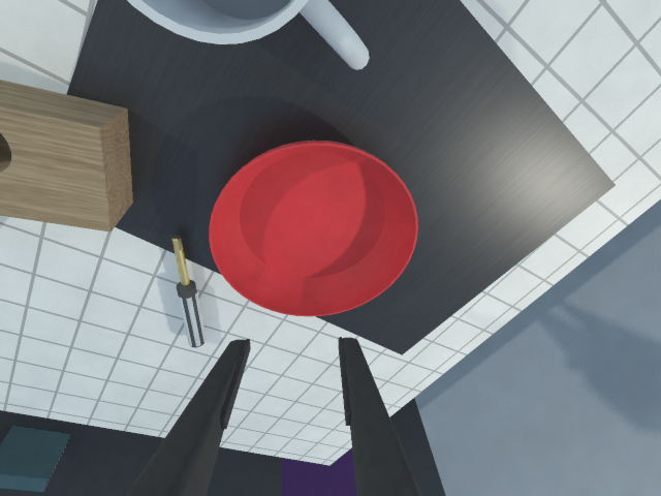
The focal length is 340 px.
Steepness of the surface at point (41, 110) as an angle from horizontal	89 deg
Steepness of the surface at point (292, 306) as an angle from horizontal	75 deg
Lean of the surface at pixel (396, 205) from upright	35 deg
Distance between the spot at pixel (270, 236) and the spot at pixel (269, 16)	0.146 meters
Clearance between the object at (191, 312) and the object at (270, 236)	0.033 meters
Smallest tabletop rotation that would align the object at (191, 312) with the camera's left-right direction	85 deg
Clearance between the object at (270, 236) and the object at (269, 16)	0.045 meters
